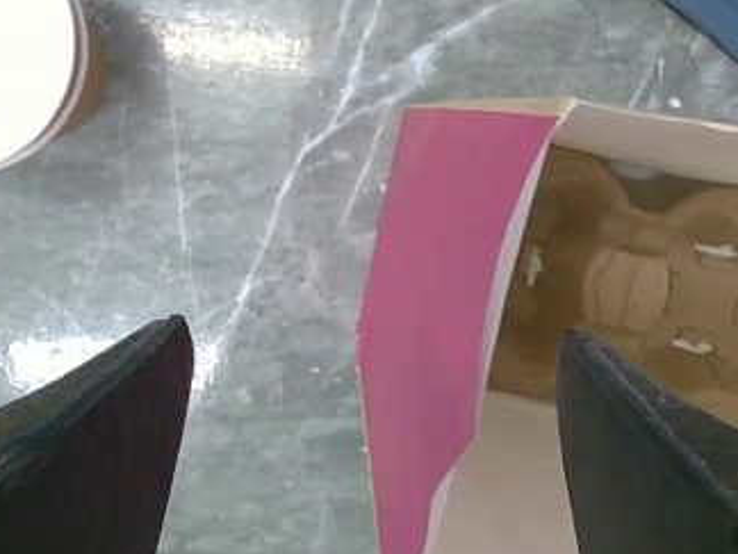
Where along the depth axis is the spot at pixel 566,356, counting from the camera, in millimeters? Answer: 145 mm
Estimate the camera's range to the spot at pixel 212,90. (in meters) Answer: 0.398 m
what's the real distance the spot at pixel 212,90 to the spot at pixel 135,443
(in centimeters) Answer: 29.5 cm
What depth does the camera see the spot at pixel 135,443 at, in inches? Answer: 4.9 in
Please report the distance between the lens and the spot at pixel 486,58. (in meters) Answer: 0.403 m
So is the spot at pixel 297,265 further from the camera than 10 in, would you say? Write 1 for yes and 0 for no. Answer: 1
